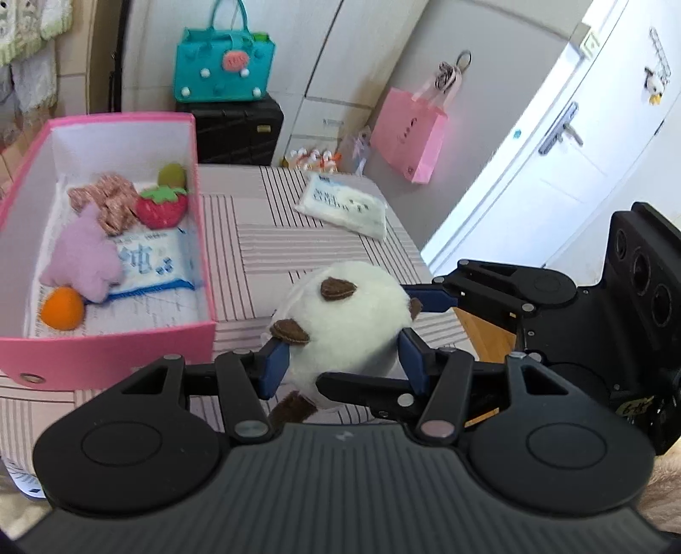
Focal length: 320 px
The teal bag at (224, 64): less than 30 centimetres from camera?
nope
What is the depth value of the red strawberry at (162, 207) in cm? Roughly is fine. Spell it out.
thirty-two centimetres
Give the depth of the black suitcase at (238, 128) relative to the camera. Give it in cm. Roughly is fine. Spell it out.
eighty-nine centimetres
